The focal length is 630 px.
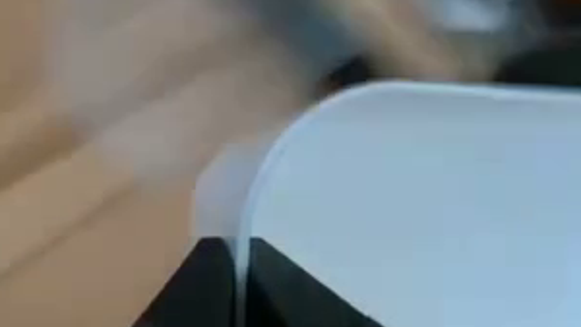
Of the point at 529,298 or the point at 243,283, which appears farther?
the point at 529,298

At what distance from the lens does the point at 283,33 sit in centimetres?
56.0

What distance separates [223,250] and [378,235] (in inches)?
2.92

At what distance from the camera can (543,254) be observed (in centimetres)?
18.3

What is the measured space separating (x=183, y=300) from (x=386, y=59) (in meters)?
0.544

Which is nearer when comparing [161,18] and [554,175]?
[554,175]

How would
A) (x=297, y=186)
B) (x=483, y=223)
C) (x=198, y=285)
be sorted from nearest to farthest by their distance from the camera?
1. (x=198, y=285)
2. (x=297, y=186)
3. (x=483, y=223)

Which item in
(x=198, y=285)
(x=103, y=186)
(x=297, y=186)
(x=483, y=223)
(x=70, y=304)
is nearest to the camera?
(x=198, y=285)

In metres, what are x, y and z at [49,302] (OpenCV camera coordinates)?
(-0.143, 0.083, 0.354)

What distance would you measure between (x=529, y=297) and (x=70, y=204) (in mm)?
289

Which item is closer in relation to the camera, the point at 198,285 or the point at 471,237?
the point at 198,285

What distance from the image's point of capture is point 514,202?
6.89 inches

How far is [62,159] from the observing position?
39.9cm

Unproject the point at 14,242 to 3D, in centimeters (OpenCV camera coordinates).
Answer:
(-16.7, 4.9, 35.8)

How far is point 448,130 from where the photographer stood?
0.536 ft

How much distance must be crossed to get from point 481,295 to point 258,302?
0.358 ft

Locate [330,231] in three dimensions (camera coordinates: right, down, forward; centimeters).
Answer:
(0.9, 1.7, 15.9)

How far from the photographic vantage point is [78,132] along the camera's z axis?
41.5 cm

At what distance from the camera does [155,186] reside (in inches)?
16.88

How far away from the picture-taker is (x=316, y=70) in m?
0.553

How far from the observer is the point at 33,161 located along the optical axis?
1.271 ft

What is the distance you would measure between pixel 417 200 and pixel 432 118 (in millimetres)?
21
